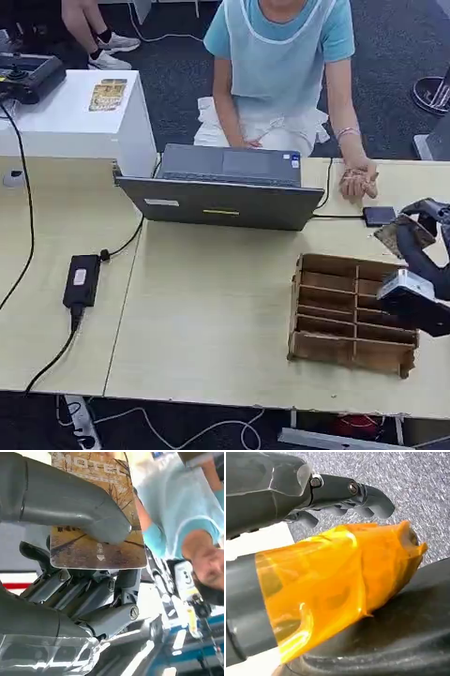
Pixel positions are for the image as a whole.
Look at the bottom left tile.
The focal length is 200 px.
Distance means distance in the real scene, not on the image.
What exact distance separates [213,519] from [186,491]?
0.537 feet

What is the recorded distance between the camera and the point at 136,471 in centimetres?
91.3

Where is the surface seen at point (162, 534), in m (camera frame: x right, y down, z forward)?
(0.221, -0.130, 0.878)

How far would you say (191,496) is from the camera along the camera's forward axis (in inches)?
32.71

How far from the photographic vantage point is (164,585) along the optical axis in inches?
83.55

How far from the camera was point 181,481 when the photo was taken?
85.0 cm

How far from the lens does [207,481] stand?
834mm

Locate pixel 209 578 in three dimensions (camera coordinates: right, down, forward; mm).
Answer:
(375, 56, 752)

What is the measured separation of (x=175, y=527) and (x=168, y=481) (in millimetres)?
205

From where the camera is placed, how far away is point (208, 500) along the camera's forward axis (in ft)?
2.691

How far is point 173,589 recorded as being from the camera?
82.05 inches

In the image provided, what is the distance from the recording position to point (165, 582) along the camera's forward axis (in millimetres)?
2116

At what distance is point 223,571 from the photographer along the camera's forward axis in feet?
2.378

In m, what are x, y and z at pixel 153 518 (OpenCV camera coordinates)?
(0.194, -0.211, 0.928)
